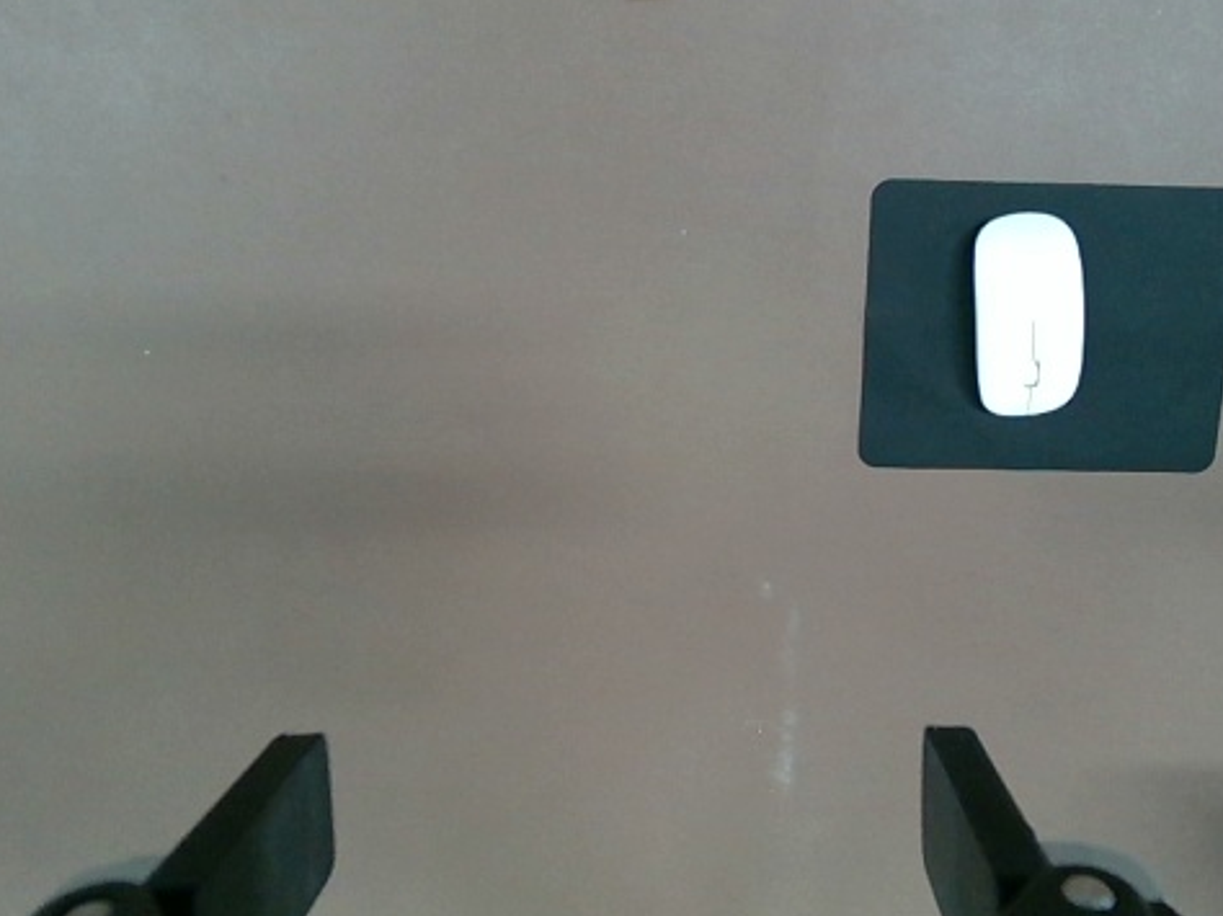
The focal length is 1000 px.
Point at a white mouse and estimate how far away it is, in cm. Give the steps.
Position in the image: (1028, 256)
Edge pixels: (1028, 212), (1028, 414)
Size in pixels = 414 - 212 = 202 px
Physical size ≈ 11.0 cm
Depth = focal length * physical size / size in pixels = 1000 * 11.0 / 202 = 54.5 cm
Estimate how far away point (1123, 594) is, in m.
0.59
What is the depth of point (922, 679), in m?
0.60
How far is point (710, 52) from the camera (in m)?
0.53
